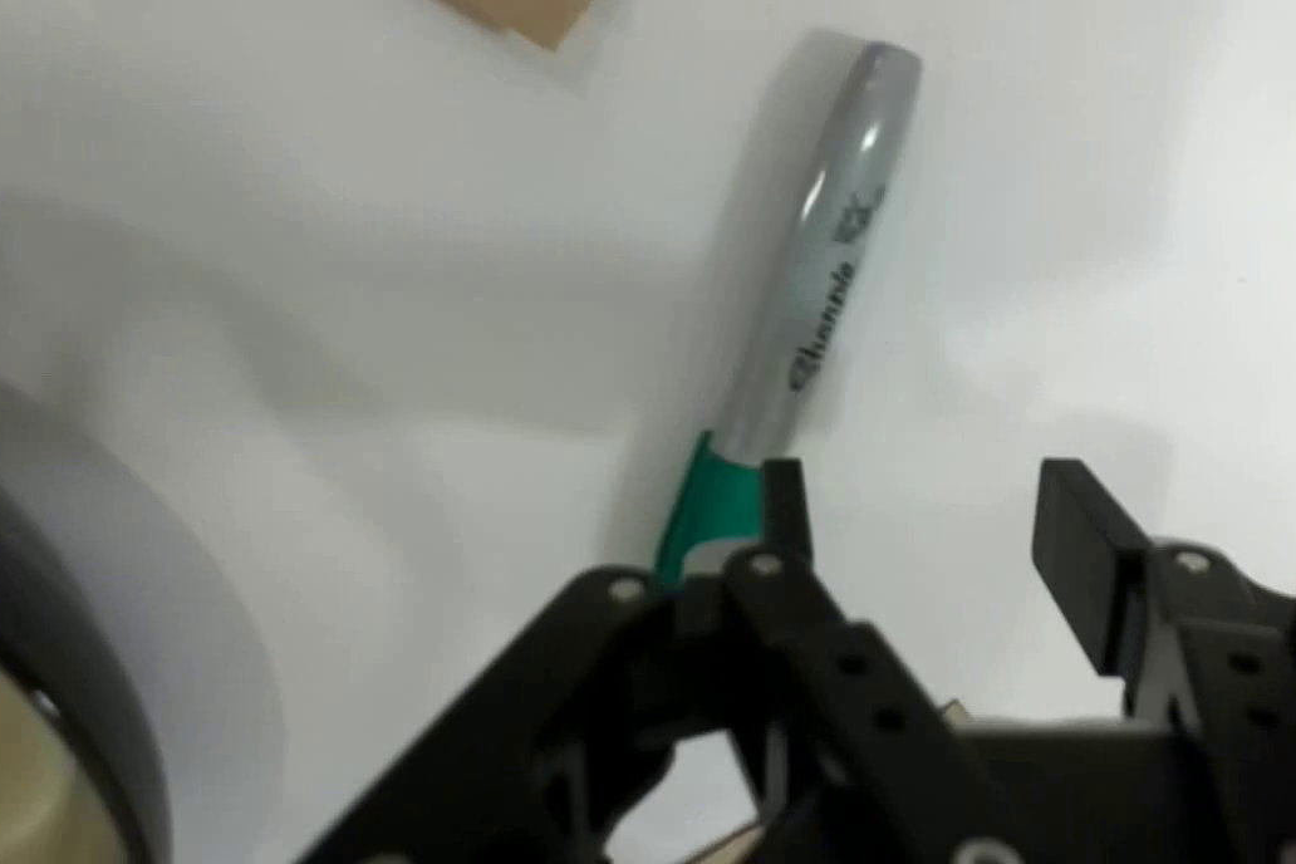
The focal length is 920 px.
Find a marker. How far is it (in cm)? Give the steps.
Position in the image: (713, 523)
Edges: (765, 309), (833, 335)
Size in the image = √((833 - 765)² + (335 - 309)²) = 73 px
Physical size ≈ 1.5 cm
Distance from the camera = focal length × physical size / size in the image = 920 × 1.5 / 73 = 18.9 cm
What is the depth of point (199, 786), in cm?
23.4
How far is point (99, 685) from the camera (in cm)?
16.7
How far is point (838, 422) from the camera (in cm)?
20.3
